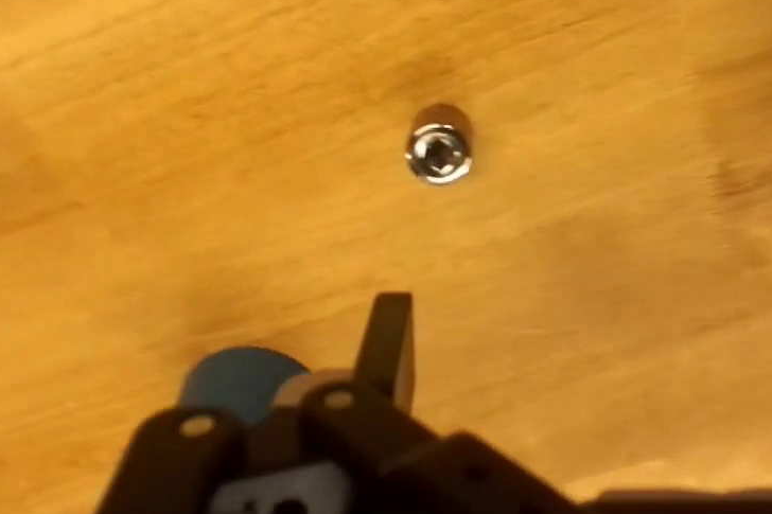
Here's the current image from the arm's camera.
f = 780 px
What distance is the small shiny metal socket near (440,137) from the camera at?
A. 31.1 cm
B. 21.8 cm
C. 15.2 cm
A
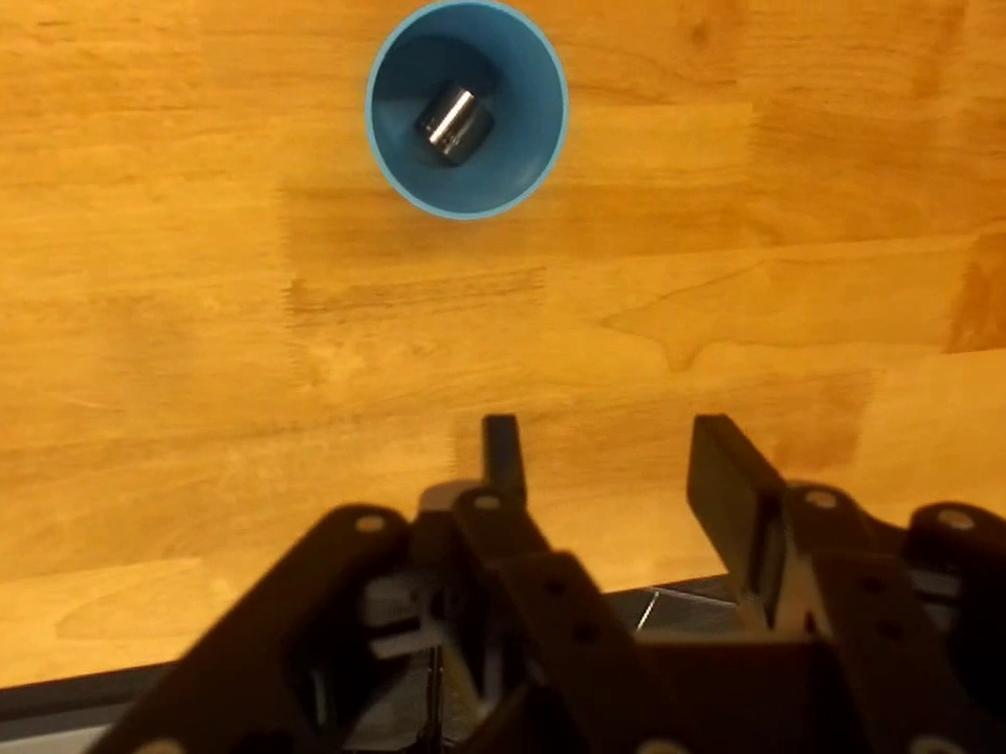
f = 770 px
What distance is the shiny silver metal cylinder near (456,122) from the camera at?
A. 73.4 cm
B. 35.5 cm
B
